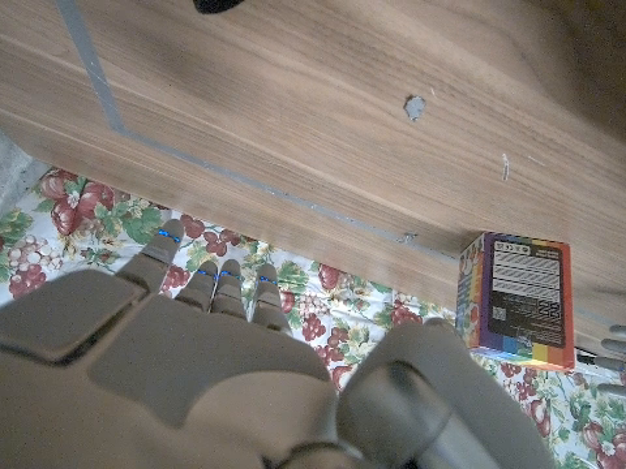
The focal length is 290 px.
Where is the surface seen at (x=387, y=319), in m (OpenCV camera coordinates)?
(0.172, 0.189, 0.716)

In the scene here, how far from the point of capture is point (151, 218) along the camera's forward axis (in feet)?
1.85

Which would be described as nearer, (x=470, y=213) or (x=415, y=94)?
(x=415, y=94)

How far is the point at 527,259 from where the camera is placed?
362 millimetres

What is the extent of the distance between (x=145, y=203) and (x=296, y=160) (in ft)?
1.36

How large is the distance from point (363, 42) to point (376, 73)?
2.4cm

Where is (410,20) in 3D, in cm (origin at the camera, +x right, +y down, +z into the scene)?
(5.3, -11.2, 17.5)

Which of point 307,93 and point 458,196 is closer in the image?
point 307,93

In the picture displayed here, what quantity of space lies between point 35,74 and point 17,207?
0.33 meters

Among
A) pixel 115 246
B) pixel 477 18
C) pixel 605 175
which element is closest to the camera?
pixel 477 18

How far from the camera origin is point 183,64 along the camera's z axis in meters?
0.23

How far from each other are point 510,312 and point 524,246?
2.90 inches

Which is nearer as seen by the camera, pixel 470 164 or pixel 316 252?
pixel 470 164

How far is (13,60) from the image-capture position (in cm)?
25.8

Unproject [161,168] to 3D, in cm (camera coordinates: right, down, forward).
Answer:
(-22.9, -9.1, 40.9)

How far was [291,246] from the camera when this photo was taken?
612 millimetres

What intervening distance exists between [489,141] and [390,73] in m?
0.10

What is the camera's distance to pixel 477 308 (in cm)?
35.9

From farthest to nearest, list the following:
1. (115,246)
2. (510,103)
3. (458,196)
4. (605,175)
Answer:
(115,246), (458,196), (605,175), (510,103)

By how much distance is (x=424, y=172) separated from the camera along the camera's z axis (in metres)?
0.30

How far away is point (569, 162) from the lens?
25.2 centimetres

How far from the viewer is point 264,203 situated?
44.1 centimetres

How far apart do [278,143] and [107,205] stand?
45.3 cm
